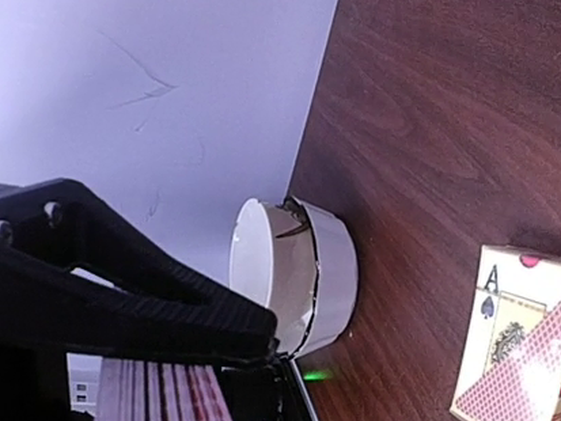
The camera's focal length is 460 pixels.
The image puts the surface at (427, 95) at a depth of 29.9 cm.
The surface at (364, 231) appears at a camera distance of 36.5 cm.
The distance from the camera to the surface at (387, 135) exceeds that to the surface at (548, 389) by 17.5 cm.
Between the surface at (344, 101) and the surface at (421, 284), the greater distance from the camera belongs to the surface at (344, 101).
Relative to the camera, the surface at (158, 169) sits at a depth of 53.4 cm.
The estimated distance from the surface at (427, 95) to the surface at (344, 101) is 12.0 cm.
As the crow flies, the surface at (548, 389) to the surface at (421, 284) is 13.0 cm.
